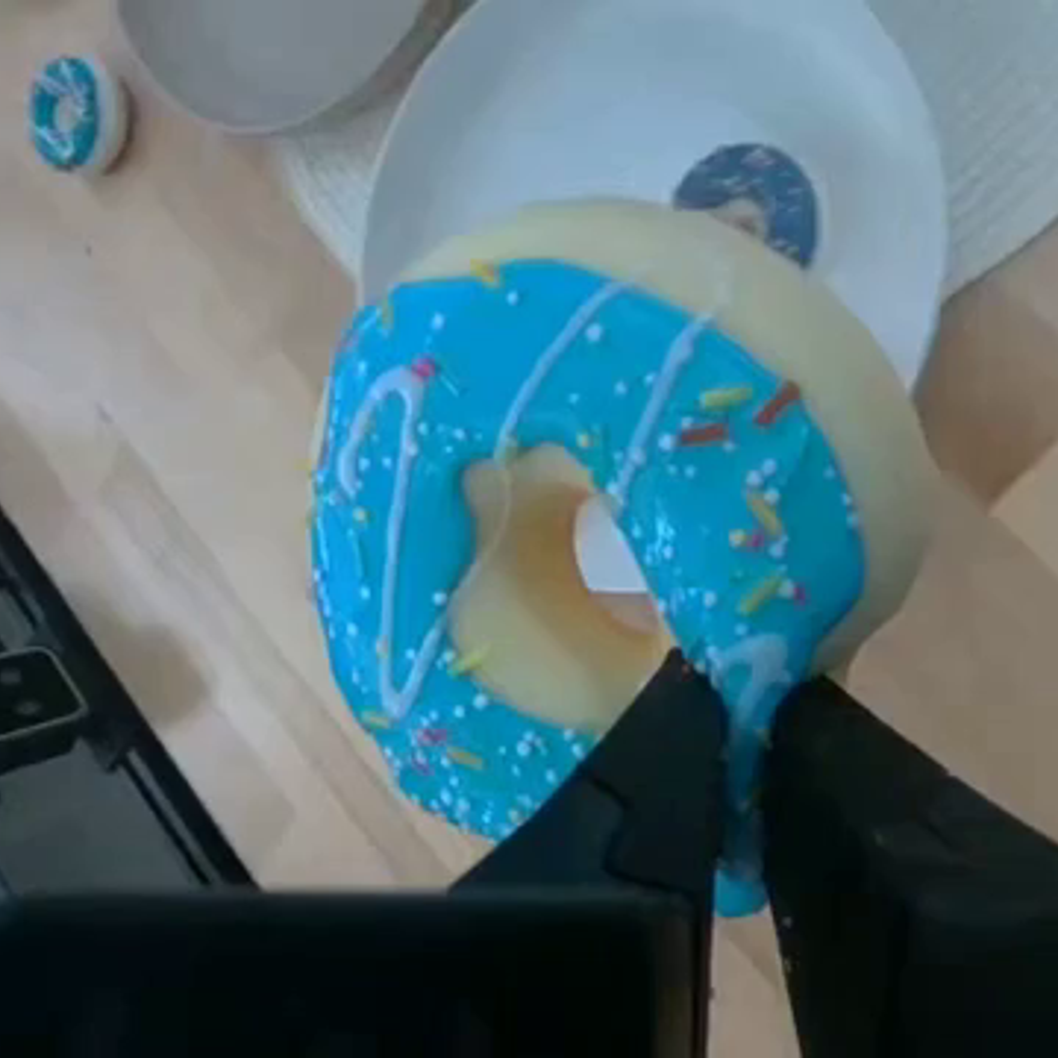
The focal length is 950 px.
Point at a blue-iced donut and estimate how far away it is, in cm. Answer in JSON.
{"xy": [609, 357], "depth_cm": 9.2}
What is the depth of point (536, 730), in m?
0.109
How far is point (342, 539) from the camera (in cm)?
11.4
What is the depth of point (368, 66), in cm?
34.3
